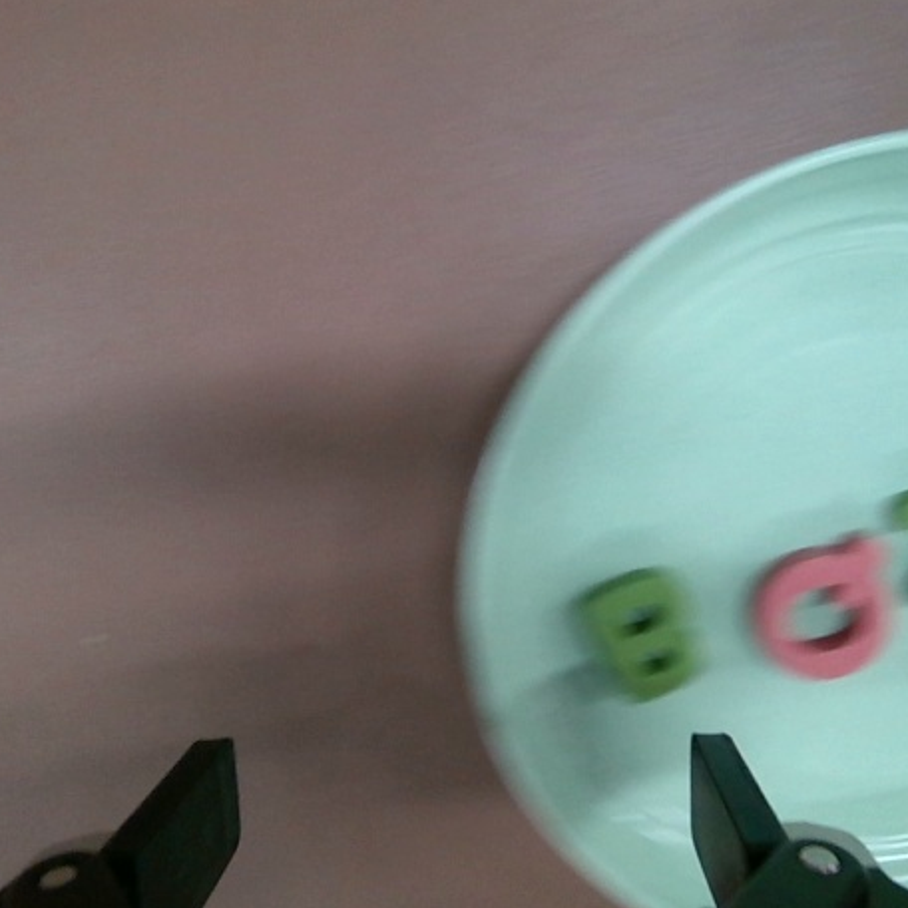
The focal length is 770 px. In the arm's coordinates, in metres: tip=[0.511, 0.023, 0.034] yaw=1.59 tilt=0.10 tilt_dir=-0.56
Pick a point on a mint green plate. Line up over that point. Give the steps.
Mint green plate: at (901, 311)
Where the gripper would land: (480, 664)
Gap right in the picture ~ 0.099 m
Gap up in the picture ~ 0.090 m
Picture right, in the arm's axes = (cos(yaw), sin(yaw)) = (cos(1.59), sin(1.59)) = (-0.019, 1.000)
Picture up, in the arm's axes = (-sin(yaw), cos(yaw)) = (-1.000, -0.019)
Move = gap right * picture right + gap up * picture up = 0.099 * (-0.019, 1.000) + 0.090 * (-1.000, -0.019) = (-0.092, 0.097) m
New position = tip + move = (0.511, 0.023) + (-0.092, 0.097) = (0.419, 0.120) m
Distance to move = sqrt((-0.092)**2 + 0.097**2) = 0.134 m
Lined up before the move (within 0.02 m)? 0.134 >= 0.02, so no
